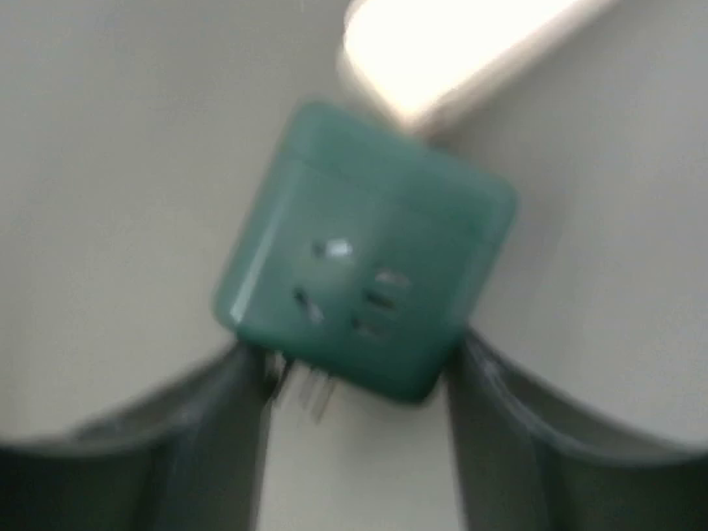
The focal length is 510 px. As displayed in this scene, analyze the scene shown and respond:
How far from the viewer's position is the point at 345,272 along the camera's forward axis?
0.365ft

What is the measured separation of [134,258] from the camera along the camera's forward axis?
0.17 m

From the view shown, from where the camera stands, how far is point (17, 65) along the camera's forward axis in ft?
0.57

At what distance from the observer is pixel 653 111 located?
15.6 cm

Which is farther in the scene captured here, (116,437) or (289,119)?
(289,119)

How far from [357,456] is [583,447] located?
0.397 feet

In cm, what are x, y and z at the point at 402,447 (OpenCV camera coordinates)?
(1.6, 6.1, 17.1)

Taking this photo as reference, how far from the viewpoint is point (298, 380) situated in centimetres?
17.2

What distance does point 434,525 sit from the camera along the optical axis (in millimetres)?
171

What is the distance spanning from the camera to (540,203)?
0.529 ft

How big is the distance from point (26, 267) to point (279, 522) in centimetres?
12.4

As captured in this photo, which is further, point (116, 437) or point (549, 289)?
point (549, 289)

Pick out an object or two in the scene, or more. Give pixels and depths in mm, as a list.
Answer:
- green cube (365,263): 111 mm

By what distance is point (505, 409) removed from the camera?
8.2cm

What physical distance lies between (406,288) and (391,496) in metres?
0.10

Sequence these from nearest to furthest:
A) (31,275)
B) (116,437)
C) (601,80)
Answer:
1. (116,437)
2. (601,80)
3. (31,275)

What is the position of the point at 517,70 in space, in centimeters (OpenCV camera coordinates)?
(5.2, -6.2, 15.9)

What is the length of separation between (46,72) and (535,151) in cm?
16.4
